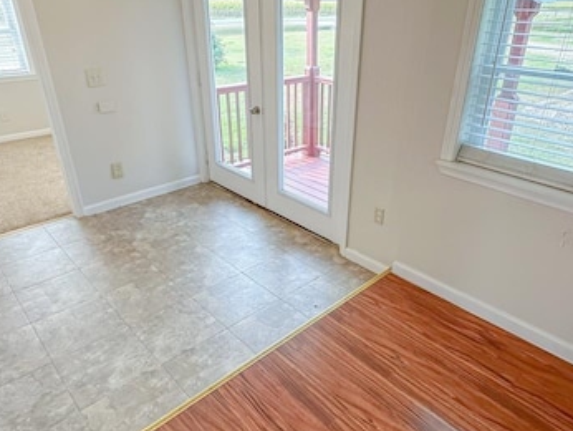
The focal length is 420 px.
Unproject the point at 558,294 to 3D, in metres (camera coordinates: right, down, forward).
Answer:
(1.27, 0.37, 1.91)

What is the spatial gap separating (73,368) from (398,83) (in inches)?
84.3

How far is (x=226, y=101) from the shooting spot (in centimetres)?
371

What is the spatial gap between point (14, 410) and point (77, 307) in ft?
2.22

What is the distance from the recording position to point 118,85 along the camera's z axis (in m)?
3.27

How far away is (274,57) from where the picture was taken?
289 cm

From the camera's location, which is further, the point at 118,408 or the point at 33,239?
the point at 33,239

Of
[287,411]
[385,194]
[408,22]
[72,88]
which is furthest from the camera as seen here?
[72,88]

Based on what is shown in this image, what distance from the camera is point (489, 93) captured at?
6.29ft

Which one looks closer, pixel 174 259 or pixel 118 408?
pixel 118 408

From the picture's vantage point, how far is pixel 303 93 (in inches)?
156

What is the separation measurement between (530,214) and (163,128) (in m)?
2.89

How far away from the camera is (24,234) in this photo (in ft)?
10.3

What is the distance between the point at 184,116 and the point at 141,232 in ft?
3.92

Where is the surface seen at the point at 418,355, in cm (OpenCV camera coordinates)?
(64, 68, 199)

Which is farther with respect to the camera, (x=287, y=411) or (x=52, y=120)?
(x=52, y=120)

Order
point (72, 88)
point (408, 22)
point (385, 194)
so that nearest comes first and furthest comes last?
point (408, 22)
point (385, 194)
point (72, 88)

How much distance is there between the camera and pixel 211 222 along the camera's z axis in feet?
10.8

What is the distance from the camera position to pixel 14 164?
4.50 metres

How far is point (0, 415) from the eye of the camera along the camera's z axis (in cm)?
174

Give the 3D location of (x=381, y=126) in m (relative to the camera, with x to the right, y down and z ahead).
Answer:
(0.54, -0.50, 2.36)

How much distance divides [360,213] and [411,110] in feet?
2.46

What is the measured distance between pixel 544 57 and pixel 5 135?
579cm
